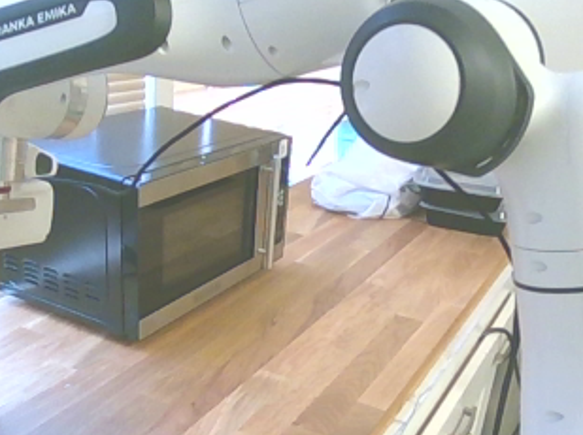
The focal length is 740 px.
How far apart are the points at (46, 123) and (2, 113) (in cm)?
5.0
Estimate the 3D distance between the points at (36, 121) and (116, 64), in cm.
13.7
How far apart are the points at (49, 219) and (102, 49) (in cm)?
35.8
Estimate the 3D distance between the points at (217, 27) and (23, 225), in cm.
39.3
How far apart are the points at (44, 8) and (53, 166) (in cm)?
29.2
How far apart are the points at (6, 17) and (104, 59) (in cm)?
8.6
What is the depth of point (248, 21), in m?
0.521
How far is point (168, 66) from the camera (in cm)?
54.7
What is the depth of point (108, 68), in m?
0.549
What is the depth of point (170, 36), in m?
0.528
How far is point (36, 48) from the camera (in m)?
0.544
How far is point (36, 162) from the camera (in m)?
0.777
